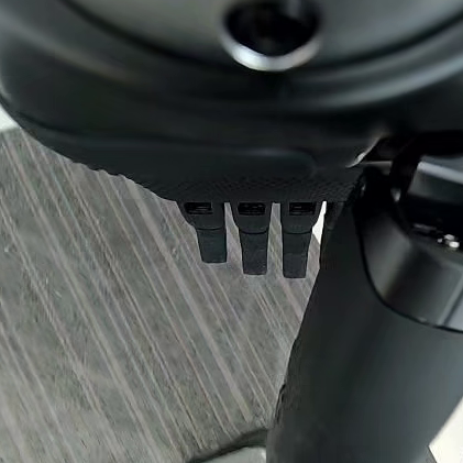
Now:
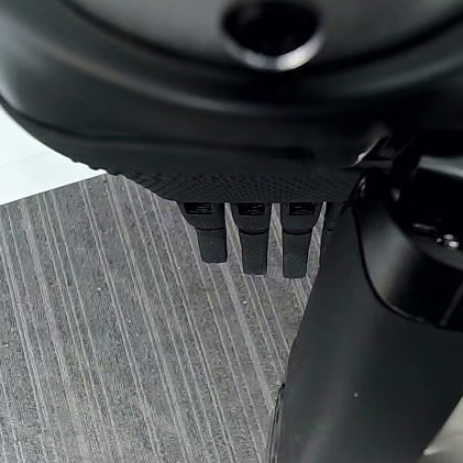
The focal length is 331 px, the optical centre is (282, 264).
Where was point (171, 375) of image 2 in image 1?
[102, 332]
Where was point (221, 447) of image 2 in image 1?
[166, 394]
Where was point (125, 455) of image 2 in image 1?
[60, 421]
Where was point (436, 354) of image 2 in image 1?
on the gripper
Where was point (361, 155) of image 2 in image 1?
on the gripper
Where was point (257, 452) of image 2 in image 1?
[204, 393]
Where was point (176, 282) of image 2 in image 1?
[97, 238]
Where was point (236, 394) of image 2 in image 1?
[176, 341]
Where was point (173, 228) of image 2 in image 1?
[86, 185]
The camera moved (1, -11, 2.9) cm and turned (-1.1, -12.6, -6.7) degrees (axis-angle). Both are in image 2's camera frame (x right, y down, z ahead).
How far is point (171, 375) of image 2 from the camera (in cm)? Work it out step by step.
Same point in image 1: (102, 332)
Lens distortion: small
With the camera's turn undone = (102, 332) rotated by (1.1, 12.6, 6.7) degrees = (182, 304)
Disparity in y = 304 - 375 = -71 px
Pixels from centre = 304 - 264 = 40 px
Depth = (focal length × move down - pixels from centre × move ahead) / disparity = (331 × (-11) - 40 × 2.9) / (-71) = (-3641 - 116) / (-71) = -3757 / (-71) = 52.9 cm
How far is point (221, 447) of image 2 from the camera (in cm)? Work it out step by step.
Same point in image 1: (166, 394)
Lens distortion: small
With the camera's turn undone = (166, 394) rotated by (1.1, 12.6, 6.7) degrees = (231, 371)
Disparity in y = 371 - 447 = -76 px
Pixels from centre = 371 - 264 = 107 px
Depth = (focal length × move down - pixels from centre × move ahead) / disparity = (331 × (-11) - 107 × 2.9) / (-76) = (-3641 - 310.3) / (-76) = -3951.3 / (-76) = 52.0 cm
